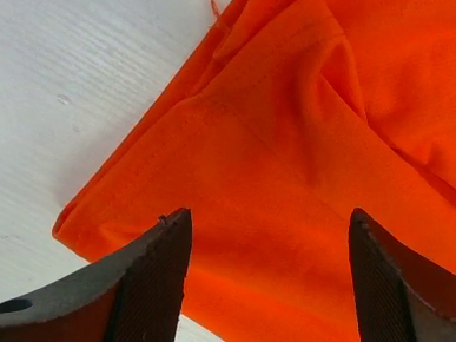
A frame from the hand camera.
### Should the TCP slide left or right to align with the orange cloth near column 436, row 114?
Right

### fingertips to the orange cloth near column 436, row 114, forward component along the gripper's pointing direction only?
Approximately 6.0 cm

